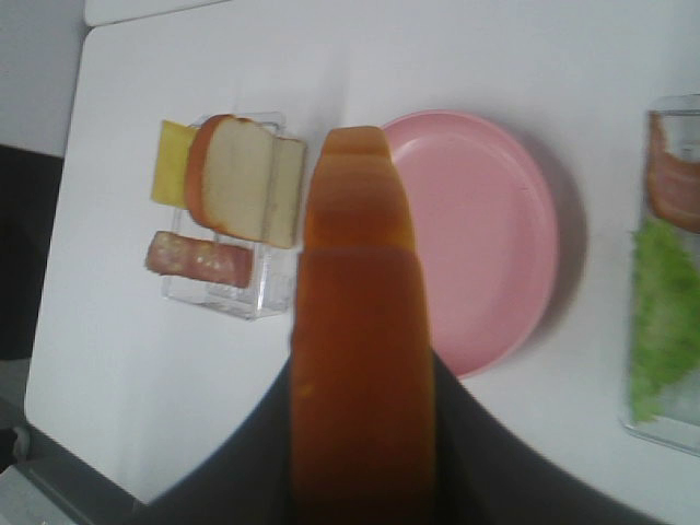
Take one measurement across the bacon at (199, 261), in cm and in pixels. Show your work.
Actual span ≈ 4.0 cm
Edge pixels: (196, 278), (203, 240)
Span in pixels = sqrt((203 - 196)^2 + (278 - 240)^2) = 39 px
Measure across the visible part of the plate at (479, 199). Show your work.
Actual span ≈ 17.9 cm
Edge pixels: (456, 113), (510, 353)
Span in pixels = sqrt((510 - 456)^2 + (353 - 113)^2) = 246 px
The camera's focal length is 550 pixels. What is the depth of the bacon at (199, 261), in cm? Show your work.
Depth = focal length * actual span / span in pixels = 550 * 4.0 / 39 = 56.4 cm
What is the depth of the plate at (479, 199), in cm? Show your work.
Depth = focal length * actual span / span in pixels = 550 * 17.9 / 246 = 40.0 cm
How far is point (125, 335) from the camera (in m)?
0.680
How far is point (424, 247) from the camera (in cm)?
43.9
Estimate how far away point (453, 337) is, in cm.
41.7
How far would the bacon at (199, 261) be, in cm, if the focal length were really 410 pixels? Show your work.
Depth = focal length * actual span / span in pixels = 410 * 4.0 / 39 = 42.1 cm
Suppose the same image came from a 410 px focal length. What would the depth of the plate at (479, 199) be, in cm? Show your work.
Depth = focal length * actual span / span in pixels = 410 * 17.9 / 246 = 29.8 cm
